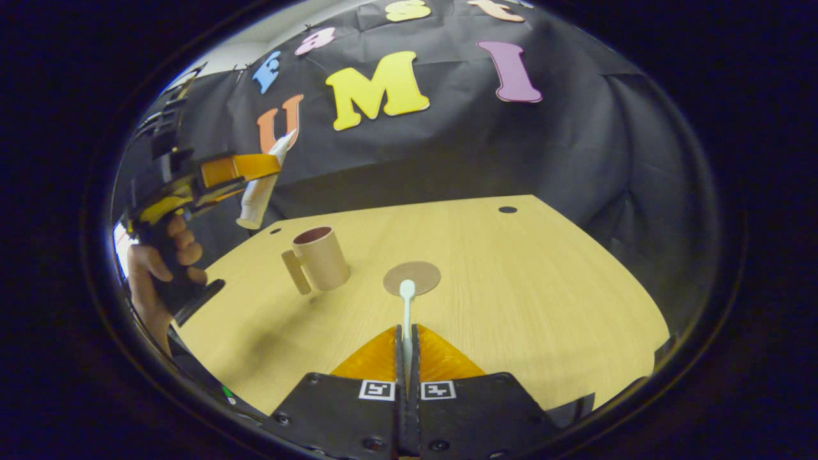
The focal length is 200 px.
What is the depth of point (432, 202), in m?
0.719
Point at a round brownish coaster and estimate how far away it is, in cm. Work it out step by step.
Position in the image: (422, 272)
Edges: (383, 279), (440, 277)
Apparent size = sqrt((440 - 383)**2 + (279 - 277)**2) = 57 px
Actual size ~ 9.3 cm
Distance = focal length * actual size / apparent size = 200 * 9.3 / 57 = 32.6 cm
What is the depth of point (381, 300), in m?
0.279
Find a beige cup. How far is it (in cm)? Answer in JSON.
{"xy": [316, 259], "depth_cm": 28.8}
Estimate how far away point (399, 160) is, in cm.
65.7
